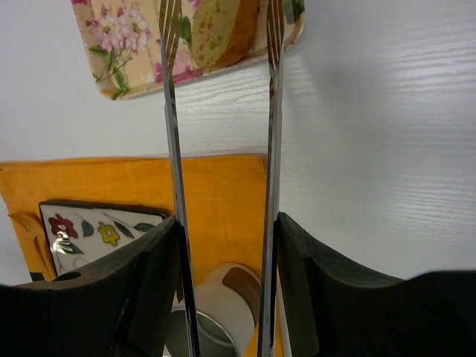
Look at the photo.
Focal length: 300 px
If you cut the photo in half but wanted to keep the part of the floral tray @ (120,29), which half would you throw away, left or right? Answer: right
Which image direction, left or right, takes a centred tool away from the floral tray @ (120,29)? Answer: right
